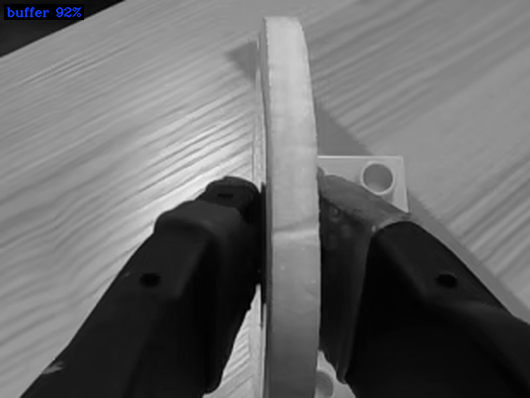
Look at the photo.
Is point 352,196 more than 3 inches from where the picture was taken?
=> yes
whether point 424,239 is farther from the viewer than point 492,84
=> no
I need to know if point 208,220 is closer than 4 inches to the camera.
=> no
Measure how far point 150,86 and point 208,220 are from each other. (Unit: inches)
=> I'd say 8.6 inches.
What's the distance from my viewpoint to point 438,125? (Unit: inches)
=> I'd estimate 13.5 inches.
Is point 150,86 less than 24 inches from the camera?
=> yes
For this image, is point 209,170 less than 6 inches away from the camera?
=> no
